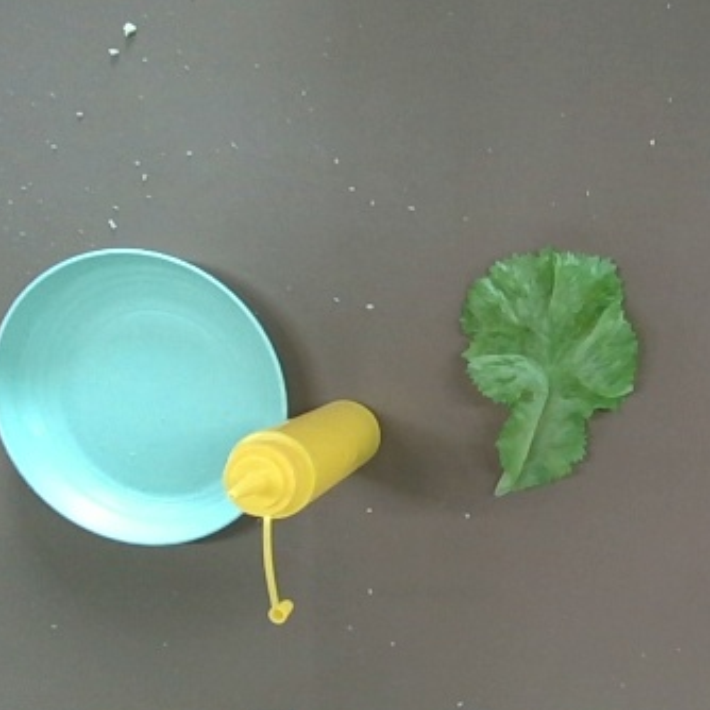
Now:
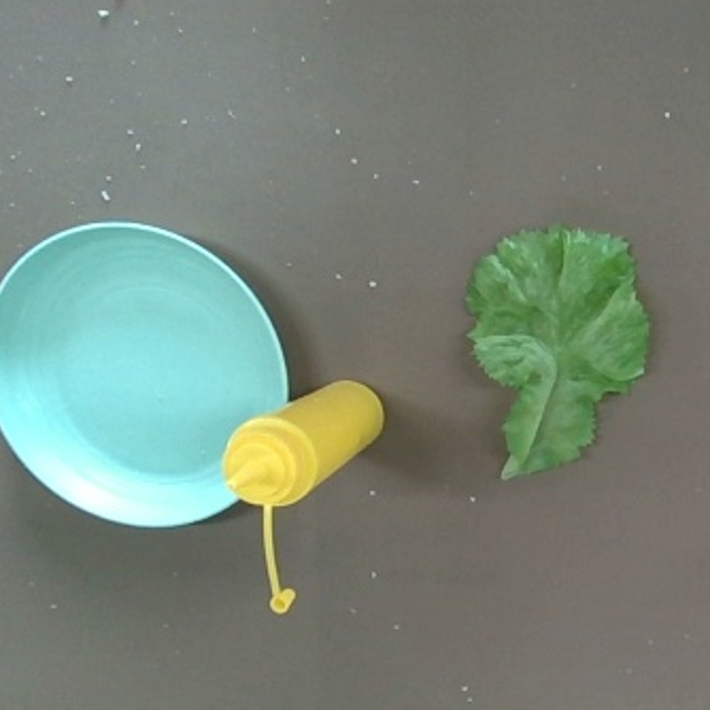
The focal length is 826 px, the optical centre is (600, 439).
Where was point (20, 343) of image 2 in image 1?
[27, 366]
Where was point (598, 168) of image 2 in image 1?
[586, 194]
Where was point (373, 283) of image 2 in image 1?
[370, 306]
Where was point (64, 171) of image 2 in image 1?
[73, 200]
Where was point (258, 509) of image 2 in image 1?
[257, 521]
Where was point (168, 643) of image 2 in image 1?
[168, 661]
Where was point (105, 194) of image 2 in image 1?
[112, 222]
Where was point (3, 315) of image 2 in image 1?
[11, 339]
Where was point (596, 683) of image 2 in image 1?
[590, 697]
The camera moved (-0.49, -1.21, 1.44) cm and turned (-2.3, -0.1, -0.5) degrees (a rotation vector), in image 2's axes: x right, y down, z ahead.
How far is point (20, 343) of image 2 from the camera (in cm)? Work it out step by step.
Same point in image 1: (27, 366)
Lens distortion: too large to triangulate
Estimated depth ≈ 53.0 cm
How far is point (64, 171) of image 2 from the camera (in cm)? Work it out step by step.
Same point in image 1: (73, 200)
Lens distortion: too large to triangulate
Estimated depth ≈ 52.1 cm
